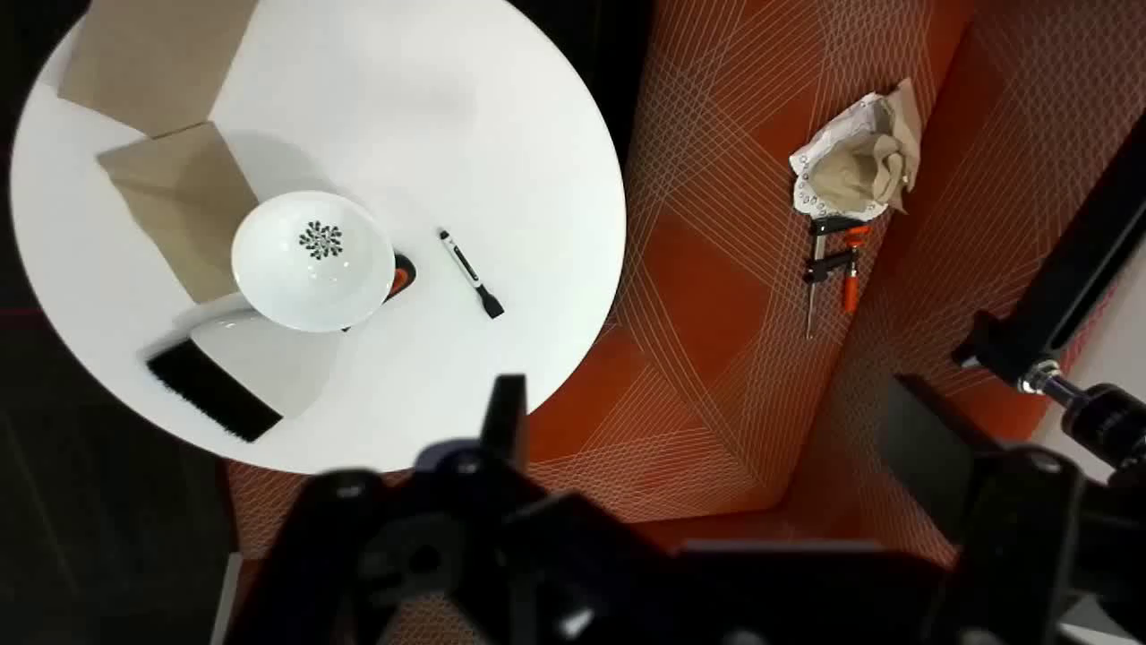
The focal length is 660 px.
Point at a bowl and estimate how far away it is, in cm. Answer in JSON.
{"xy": [312, 252], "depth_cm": 68.4}
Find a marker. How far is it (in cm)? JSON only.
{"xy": [491, 303], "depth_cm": 78.4}
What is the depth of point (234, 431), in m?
0.744
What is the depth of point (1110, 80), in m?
0.897
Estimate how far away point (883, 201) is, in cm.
109.2
